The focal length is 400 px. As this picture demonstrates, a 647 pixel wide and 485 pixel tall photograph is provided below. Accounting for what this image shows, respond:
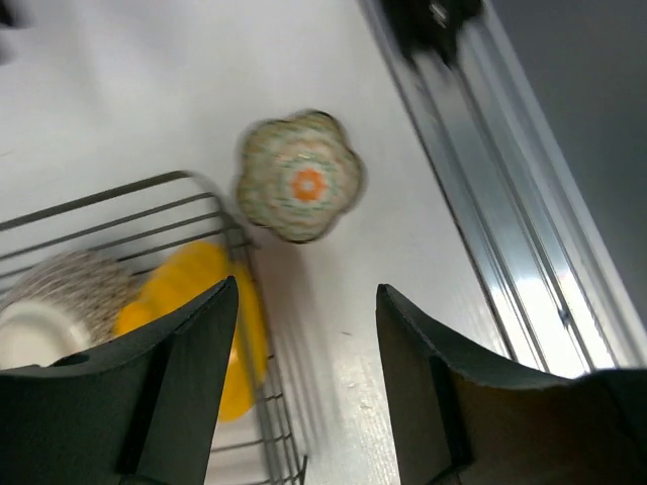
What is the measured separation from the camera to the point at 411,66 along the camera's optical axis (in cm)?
32.7

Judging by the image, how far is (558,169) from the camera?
298mm

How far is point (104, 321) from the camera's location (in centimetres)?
27.7

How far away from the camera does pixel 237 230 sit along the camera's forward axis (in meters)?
0.343

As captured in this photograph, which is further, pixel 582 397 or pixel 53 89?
pixel 53 89

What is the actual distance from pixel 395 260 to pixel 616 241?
16.1cm

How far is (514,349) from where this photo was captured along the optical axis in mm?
296

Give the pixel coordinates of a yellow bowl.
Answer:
[192,288]

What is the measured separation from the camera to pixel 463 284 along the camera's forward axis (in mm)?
307

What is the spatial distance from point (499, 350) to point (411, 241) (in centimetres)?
10.5

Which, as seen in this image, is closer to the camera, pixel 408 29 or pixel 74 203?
pixel 408 29

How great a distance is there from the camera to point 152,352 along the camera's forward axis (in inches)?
3.22

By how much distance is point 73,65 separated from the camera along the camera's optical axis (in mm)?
393

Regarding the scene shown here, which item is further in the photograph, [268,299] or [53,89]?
[53,89]

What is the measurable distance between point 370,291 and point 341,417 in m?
0.104

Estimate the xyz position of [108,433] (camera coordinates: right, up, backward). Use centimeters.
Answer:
(-3.4, -3.0, -6.2)

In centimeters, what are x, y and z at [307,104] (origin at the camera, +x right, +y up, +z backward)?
(-1.2, 12.2, -34.3)

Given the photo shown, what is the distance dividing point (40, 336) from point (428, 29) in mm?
369

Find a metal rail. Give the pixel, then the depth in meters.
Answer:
(505, 202), 0.304 meters
